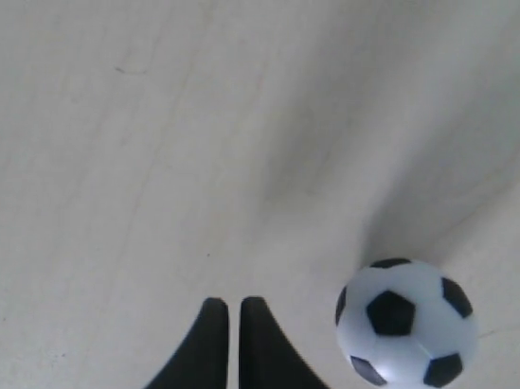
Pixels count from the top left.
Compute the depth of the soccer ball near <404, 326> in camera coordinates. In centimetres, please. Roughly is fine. 11 centimetres.
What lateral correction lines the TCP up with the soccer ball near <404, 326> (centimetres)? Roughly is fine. 4 centimetres right, approximately.
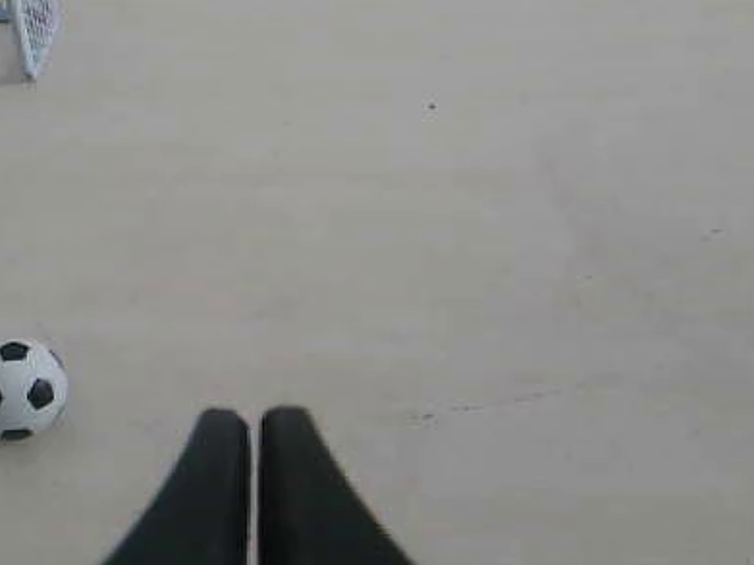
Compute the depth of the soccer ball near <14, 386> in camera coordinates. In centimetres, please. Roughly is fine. 33 centimetres.
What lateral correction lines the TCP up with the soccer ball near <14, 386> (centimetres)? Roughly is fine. 8 centimetres left, approximately.
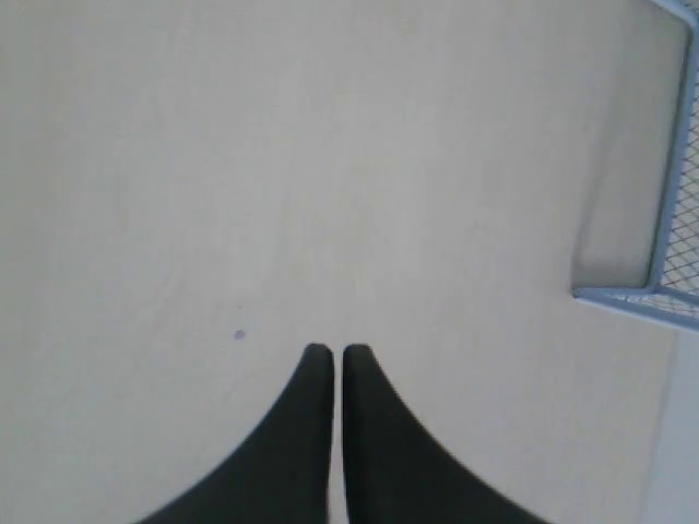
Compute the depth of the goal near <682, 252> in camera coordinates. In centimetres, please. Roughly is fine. 39 centimetres.
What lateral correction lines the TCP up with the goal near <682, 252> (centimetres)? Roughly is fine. 24 centimetres right, approximately.
